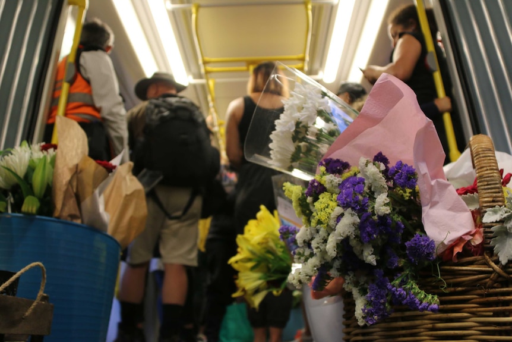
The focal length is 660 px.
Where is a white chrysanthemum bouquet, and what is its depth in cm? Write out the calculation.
Pixel: (297, 125)
Edge pixels: (266, 165), (325, 88)
Size in the image = √((325 - 266)² + (165 - 88)²) = 97 px
True size ≈ 28.0 cm
Depth = focal length × true size / size in the image = 660 × 28.0 / 97 = 190.5 cm
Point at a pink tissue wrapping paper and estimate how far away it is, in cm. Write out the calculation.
Pixel: (411, 147)
Edge pixels: (368, 95), (462, 234)
Size in the image = √((462 - 368)² + (234 - 95)²) = 168 px
True size ≈ 42.6 cm
Depth = focal length × true size / size in the image = 660 × 42.6 / 168 = 167.4 cm
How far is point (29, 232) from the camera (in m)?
1.980
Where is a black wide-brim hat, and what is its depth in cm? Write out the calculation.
Pixel: (155, 79)
Edge pixels: (135, 88), (186, 85)
Size in the image = √((186 - 135)² + (88 - 85)²) = 51 px
True size ≈ 27.1 cm
Depth = focal length × true size / size in the image = 660 × 27.1 / 51 = 350.7 cm
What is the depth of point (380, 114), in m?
1.690
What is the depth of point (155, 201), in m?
2.976
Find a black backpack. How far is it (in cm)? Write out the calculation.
Pixel: (177, 147)
Edge pixels: (161, 97), (191, 204)
Size in the image = √((191 - 161)² + (204 - 97)²) = 111 px
True size ≈ 50.5 cm
Depth = focal length × true size / size in the image = 660 × 50.5 / 111 = 300.3 cm
